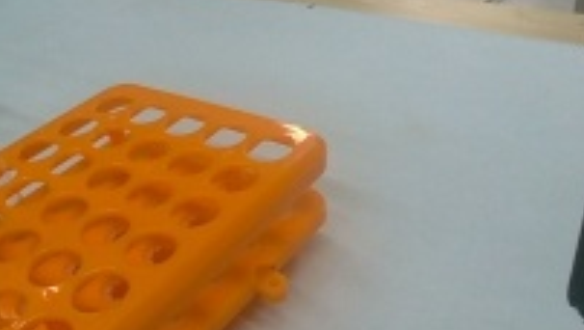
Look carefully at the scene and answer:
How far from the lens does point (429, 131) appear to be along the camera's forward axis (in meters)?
0.341

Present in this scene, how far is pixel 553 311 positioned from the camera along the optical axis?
23.1cm

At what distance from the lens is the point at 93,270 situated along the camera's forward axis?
194 millimetres

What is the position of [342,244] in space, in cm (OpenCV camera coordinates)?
(2.1, 3.4, 27.1)

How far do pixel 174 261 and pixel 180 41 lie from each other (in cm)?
30.5

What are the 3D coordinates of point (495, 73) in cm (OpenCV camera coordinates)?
(12.0, -5.4, 38.9)

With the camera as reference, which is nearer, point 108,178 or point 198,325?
point 198,325

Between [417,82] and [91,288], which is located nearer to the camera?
[91,288]

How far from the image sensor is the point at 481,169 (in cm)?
30.9

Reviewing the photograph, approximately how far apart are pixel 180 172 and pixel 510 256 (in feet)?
0.443

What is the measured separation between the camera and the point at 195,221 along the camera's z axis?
8.75 inches

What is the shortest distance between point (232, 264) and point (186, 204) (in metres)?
0.027

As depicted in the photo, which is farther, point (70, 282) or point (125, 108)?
point (125, 108)

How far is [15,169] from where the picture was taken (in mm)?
250

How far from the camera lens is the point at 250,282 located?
227mm

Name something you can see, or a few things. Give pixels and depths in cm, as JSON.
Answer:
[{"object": "orange rack", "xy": [114, 241], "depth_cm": 21.8}]

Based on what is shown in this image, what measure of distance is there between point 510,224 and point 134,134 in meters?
0.164

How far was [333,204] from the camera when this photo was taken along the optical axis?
294mm
